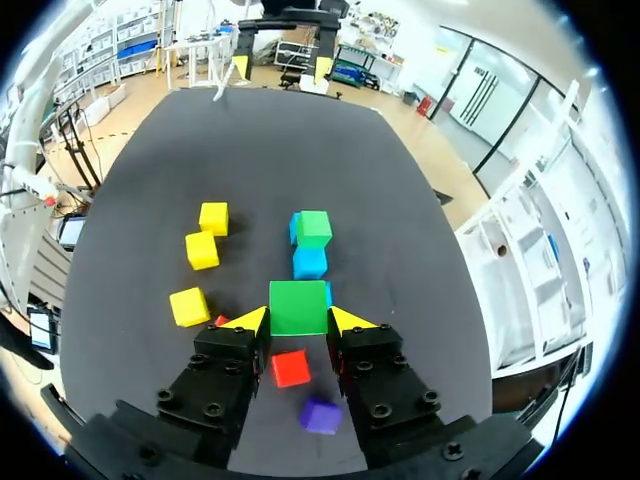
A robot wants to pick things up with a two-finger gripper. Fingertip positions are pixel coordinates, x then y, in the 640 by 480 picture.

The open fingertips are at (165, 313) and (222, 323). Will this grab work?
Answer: Yes

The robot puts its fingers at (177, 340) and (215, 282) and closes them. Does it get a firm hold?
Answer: Yes

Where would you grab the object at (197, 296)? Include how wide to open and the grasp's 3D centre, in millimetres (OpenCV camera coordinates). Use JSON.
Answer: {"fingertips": [[171, 317], [217, 303]], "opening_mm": 55, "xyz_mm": [-116, 80, 184]}

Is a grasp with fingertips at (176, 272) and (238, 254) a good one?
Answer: Yes

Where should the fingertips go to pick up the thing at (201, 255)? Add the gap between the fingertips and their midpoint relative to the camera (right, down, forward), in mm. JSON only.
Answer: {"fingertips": [[183, 259], [226, 249]], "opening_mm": 53, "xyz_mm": [-116, 24, 220]}

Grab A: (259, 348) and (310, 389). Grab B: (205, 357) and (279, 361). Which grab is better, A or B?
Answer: A

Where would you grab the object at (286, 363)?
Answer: [[261, 372], [312, 361]]

